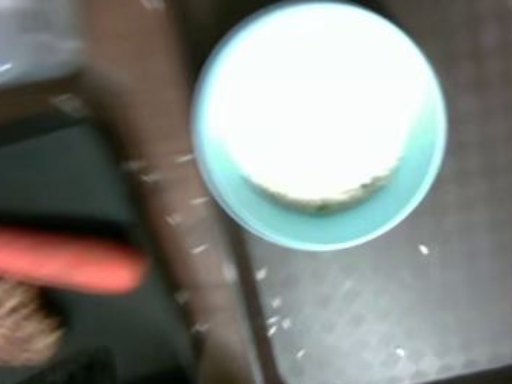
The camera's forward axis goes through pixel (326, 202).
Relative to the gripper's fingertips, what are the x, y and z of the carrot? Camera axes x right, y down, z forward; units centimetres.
(-13.4, 0.1, 16.0)
